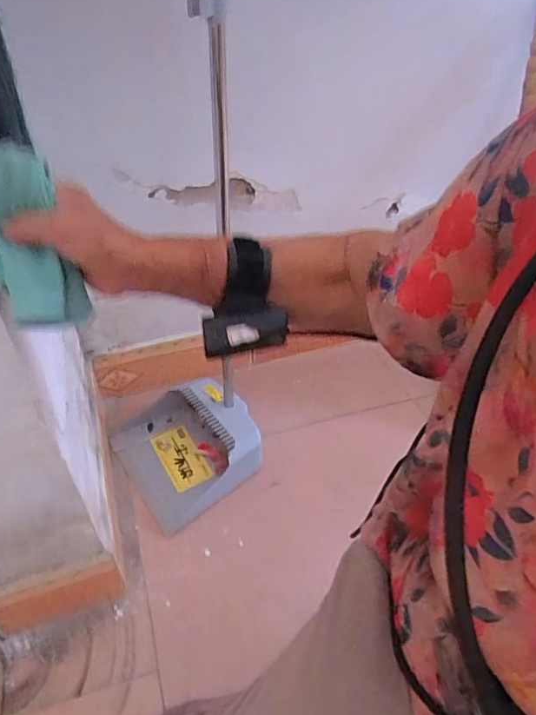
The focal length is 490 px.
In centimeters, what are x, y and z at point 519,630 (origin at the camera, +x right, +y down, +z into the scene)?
(11.6, 12.9, 25.5)

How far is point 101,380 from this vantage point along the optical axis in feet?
3.242

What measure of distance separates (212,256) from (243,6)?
1.120ft

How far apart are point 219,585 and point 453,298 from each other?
0.672m

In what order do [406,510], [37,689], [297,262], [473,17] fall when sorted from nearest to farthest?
1. [406,510]
2. [297,262]
3. [37,689]
4. [473,17]

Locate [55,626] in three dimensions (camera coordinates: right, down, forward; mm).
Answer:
(-324, 406, 714)

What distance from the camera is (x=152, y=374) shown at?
40.20 inches

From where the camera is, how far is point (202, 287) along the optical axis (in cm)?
40.2

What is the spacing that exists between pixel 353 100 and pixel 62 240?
0.622 meters

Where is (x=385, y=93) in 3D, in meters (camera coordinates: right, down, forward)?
(0.185, -0.431, 0.815)

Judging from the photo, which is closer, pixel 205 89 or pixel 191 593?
pixel 205 89

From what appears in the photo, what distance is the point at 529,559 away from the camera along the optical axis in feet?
0.793

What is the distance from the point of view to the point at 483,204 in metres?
0.252

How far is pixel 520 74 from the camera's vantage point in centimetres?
88.3

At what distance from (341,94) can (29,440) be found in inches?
26.85

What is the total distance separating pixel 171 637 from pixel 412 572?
50.3 cm

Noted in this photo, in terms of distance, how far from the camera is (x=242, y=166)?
0.799 metres

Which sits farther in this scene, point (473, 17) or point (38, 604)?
point (473, 17)

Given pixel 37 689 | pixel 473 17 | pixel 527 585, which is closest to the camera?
pixel 527 585

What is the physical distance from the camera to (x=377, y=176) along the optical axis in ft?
3.064

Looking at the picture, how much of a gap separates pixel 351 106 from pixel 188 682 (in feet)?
2.980

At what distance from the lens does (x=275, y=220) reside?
0.924 m

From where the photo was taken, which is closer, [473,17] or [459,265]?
[459,265]
